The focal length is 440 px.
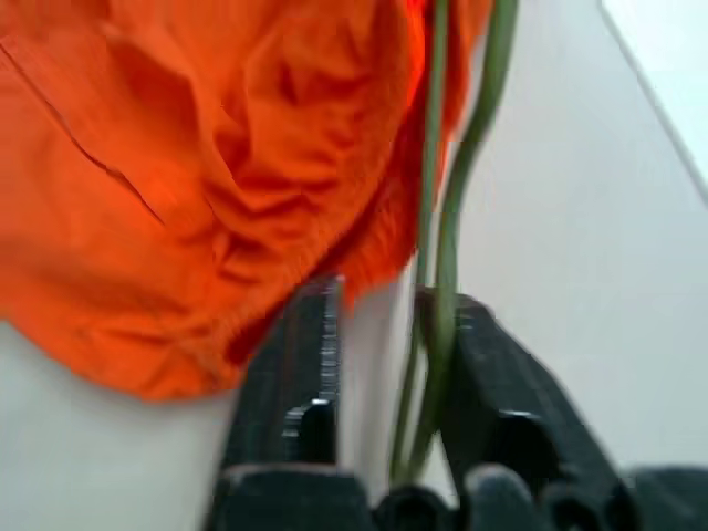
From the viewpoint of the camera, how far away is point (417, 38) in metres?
0.113

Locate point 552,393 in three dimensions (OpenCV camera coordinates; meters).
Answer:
(0.031, 0.019, 0.066)

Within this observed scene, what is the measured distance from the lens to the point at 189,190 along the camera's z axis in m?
0.145

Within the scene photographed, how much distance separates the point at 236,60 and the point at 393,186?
0.081 m

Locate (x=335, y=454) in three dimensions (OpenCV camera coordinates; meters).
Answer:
(-0.002, 0.027, 0.063)

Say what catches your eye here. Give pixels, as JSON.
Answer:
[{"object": "wire", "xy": [447, 220]}]

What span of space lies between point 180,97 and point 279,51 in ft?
0.121

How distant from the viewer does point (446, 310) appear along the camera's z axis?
7.6cm

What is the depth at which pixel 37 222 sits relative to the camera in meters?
0.130

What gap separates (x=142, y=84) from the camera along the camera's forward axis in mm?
154

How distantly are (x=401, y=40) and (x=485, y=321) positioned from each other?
0.263 feet

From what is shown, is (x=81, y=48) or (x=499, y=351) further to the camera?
(x=81, y=48)

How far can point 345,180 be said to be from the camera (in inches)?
4.76

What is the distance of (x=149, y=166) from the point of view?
14.7 cm

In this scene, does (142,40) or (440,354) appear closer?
(440,354)

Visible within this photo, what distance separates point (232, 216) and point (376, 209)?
0.049 m

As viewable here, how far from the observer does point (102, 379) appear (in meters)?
0.123
